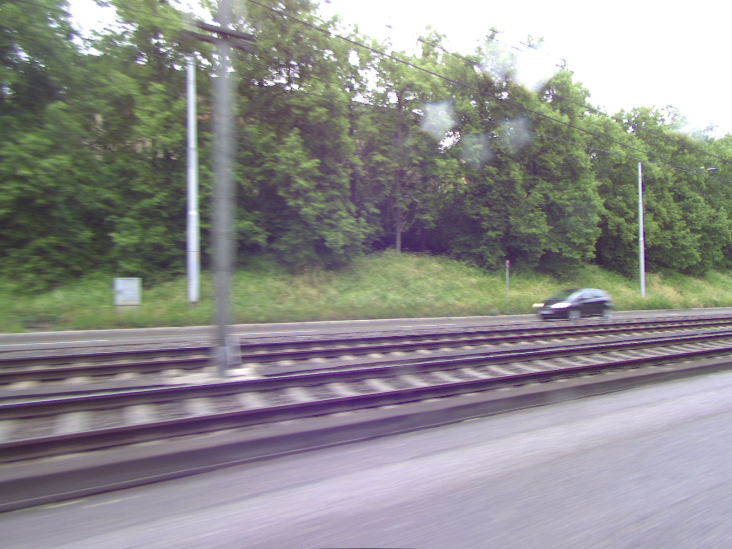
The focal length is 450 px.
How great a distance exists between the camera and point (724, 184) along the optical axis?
4911 centimetres

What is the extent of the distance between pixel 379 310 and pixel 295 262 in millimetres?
4921

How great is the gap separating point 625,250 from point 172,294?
35.7 meters

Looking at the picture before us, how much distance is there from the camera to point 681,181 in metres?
45.0

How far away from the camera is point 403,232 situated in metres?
41.5

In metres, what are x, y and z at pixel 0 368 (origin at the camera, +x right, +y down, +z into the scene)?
(-6.08, 1.51, 7.52)

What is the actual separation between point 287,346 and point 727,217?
56067 mm

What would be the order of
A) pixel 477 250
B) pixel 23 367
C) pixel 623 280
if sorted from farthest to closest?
1. pixel 623 280
2. pixel 477 250
3. pixel 23 367

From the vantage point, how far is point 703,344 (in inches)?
464

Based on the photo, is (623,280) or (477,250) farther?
(623,280)

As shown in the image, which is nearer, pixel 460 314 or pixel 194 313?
pixel 194 313

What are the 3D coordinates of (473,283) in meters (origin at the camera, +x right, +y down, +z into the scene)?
(6.66, 0.53, 27.84)

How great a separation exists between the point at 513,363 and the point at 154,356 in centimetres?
699

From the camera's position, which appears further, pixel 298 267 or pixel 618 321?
pixel 298 267

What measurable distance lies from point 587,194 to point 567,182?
1699 millimetres

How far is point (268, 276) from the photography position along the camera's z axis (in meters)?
21.7

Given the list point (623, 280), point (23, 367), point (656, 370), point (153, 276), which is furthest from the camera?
point (623, 280)

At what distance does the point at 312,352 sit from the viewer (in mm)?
8976

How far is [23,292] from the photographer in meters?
16.0

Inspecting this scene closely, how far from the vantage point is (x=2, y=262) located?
16.6 metres

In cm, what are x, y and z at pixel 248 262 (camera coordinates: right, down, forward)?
(-589, -59, 2268)

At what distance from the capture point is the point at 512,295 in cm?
2724

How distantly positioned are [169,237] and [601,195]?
34.7m
